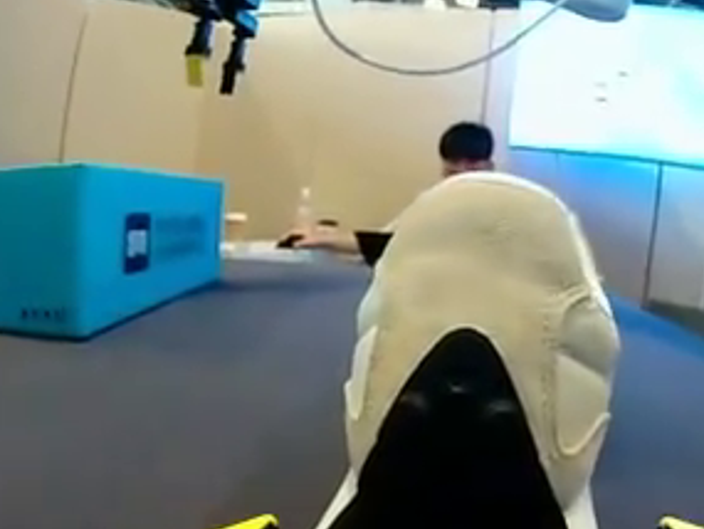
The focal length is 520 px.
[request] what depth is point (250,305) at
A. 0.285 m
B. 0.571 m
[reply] B
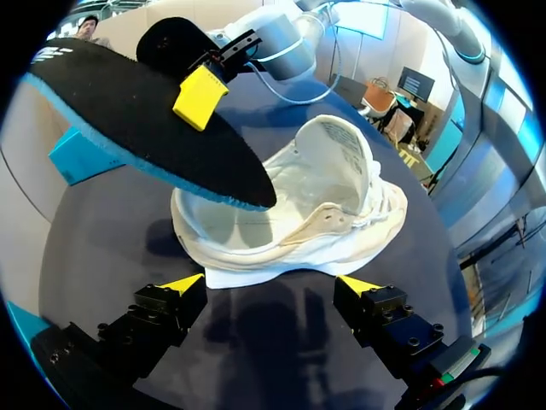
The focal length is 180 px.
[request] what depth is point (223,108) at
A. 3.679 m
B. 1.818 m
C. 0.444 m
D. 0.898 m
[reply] C
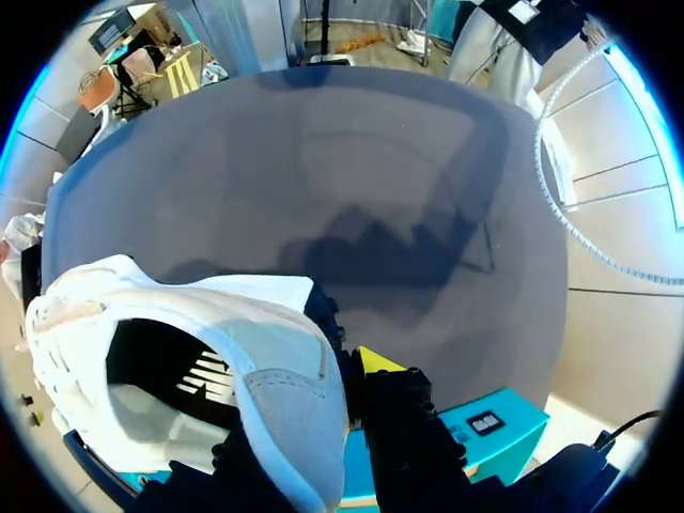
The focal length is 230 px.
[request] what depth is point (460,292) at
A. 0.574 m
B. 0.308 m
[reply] B
